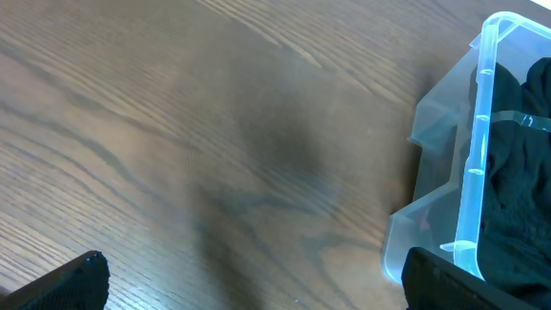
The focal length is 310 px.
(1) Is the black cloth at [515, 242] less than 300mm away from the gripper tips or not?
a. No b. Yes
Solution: b. Yes
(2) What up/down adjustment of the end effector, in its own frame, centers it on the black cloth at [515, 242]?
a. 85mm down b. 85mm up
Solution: a. 85mm down
